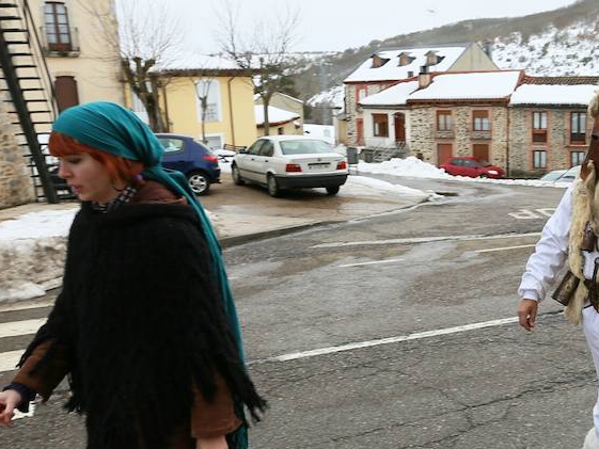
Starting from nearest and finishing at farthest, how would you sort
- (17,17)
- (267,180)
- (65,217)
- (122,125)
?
(122,125) → (65,217) → (17,17) → (267,180)

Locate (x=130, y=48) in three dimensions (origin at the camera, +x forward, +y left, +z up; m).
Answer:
(40.28, 8.03, 8.82)

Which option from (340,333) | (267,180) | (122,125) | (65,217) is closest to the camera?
(122,125)

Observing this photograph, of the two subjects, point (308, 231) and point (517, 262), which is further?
point (308, 231)

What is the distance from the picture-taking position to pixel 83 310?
2.43 meters

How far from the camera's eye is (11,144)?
15.4m

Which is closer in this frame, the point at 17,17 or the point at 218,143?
the point at 17,17

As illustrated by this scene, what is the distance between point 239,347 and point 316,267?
7.30 meters

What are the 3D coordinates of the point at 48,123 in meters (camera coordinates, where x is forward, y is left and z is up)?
(17.42, 5.13, 2.13)

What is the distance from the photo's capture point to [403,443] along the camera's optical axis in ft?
13.6

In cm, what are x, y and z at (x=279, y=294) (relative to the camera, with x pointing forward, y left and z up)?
(839, 18, -80)

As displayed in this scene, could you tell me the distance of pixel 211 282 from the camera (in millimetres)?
2381

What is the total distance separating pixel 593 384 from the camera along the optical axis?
4.67 m

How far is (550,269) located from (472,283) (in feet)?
16.9

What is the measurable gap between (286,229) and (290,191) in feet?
16.9

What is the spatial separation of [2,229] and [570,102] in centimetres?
4047

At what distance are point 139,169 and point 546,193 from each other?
2098 cm

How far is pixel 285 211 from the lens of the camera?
52.3 feet

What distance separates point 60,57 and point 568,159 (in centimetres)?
2984

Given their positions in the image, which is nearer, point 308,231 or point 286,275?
point 286,275

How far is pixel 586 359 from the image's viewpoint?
5170mm

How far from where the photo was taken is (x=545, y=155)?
153ft

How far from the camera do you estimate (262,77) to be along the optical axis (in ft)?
143
